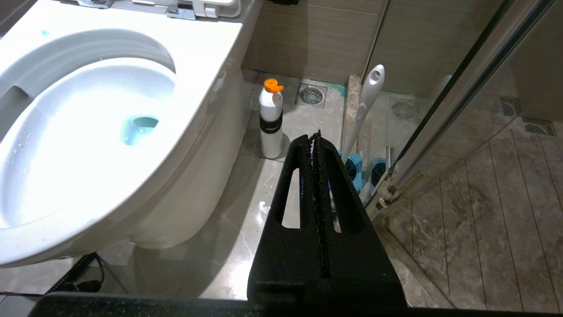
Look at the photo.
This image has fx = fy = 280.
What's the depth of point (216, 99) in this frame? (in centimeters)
48
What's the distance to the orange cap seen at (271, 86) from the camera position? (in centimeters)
63
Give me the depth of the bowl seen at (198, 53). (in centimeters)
48
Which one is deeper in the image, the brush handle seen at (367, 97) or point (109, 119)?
point (109, 119)
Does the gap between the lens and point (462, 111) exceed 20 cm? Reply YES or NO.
YES
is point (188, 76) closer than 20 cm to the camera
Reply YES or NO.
NO
